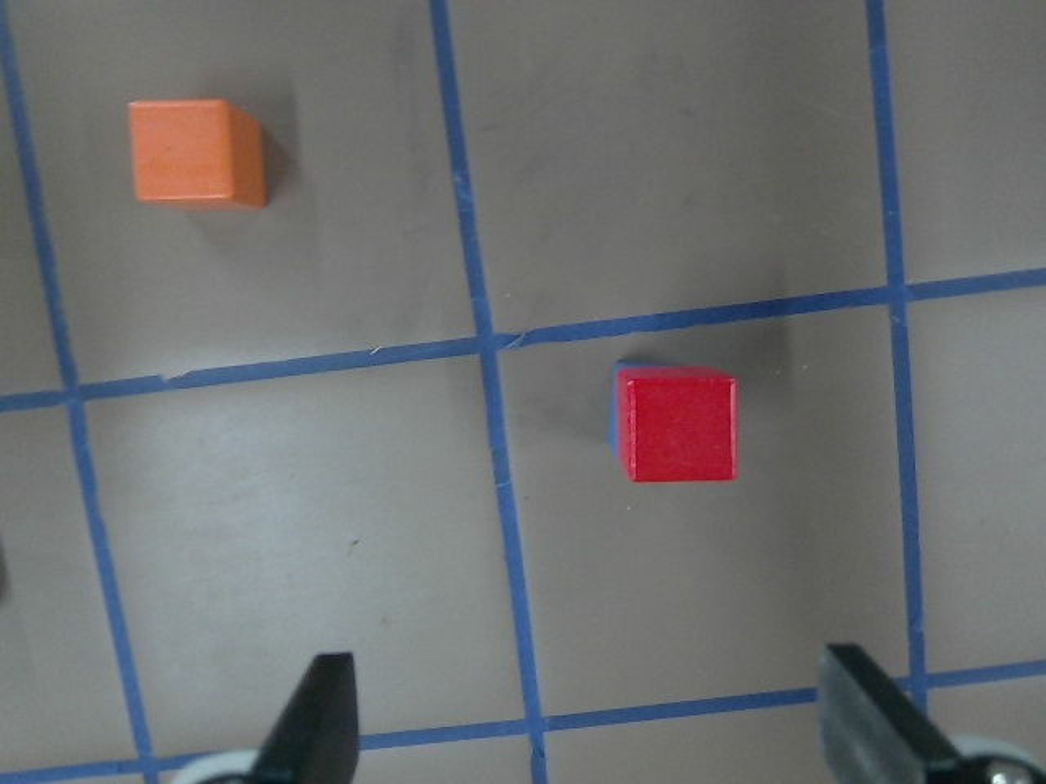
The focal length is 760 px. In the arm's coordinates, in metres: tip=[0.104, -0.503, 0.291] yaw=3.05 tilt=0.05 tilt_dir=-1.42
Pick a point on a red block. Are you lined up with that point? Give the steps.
Red block: pixel (677, 412)
Spot straight below the gripper: (554, 458)
Error right in the image: about 0.054 m
Error up in the image: about 0.035 m
Image right, in the arm's axes = (cos(yaw), sin(yaw)) = (cos(3.05), sin(3.05)) = (-0.996, 0.091)
Image up, in the arm's axes = (-sin(yaw), cos(yaw)) = (-0.091, -0.996)
Move = error right * image right + error up * image up = 0.054 * (-0.996, 0.091) + 0.035 * (-0.091, -0.996) = (-0.057, -0.030) m
Goal = tip + move = (0.104, -0.503) + (-0.057, -0.030) = (0.047, -0.533) m
Length of the move = sqrt((-0.057)^2 + (-0.030)^2) = 0.064 m
Lined up (within 0.02 m)? 0.064 >= 0.02, so no
